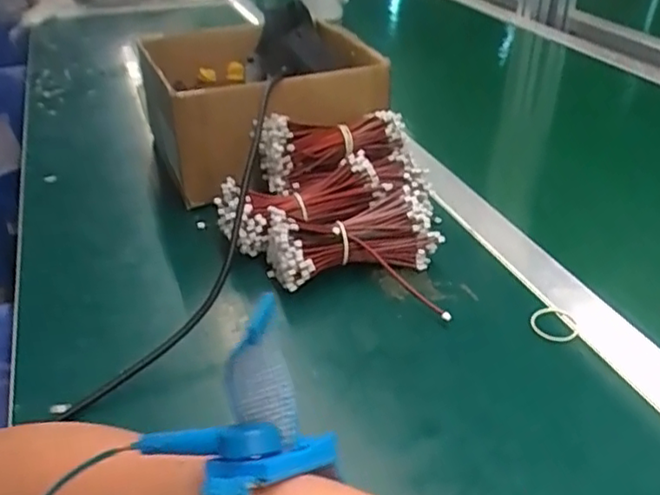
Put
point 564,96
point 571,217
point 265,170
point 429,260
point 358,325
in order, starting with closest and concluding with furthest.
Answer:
point 358,325
point 429,260
point 265,170
point 564,96
point 571,217

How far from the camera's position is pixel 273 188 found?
53.4 cm

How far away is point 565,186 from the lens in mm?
1446

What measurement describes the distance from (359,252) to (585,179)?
3.735ft

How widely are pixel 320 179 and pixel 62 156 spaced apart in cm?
26.6

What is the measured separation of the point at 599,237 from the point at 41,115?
128.8cm

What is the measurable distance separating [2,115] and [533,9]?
1047mm

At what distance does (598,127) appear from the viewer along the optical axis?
1.384 meters

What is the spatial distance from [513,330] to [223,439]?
301 mm

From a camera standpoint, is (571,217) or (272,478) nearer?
(272,478)

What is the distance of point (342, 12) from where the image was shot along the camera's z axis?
1.226 m

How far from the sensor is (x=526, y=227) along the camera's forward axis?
1463mm

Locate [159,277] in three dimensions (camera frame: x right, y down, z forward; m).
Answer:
(-0.133, 0.023, 0.508)

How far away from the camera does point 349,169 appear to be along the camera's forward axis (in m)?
0.512

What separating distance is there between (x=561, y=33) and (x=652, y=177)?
515 mm

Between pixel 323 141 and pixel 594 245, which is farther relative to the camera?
pixel 594 245

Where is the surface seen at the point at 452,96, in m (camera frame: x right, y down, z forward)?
(0.289, -0.353, 1.498)

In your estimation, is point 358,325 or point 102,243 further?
point 102,243

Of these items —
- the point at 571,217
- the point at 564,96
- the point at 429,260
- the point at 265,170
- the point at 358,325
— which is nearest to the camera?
the point at 358,325

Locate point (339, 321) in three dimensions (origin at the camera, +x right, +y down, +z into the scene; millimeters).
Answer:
(7, 52, 452)

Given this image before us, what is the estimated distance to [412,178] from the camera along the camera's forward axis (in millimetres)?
552

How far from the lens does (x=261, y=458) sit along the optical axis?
163mm

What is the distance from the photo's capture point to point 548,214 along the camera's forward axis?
1.478 metres
